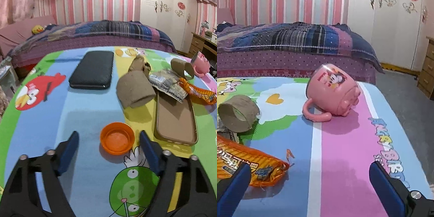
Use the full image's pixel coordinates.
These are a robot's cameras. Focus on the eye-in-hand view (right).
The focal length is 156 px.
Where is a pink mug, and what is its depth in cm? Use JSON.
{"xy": [331, 94], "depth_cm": 23.5}
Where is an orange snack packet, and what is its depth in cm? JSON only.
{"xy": [233, 154], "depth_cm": 17.2}
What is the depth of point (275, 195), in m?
0.15
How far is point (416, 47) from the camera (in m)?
1.88
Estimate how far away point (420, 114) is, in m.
1.20
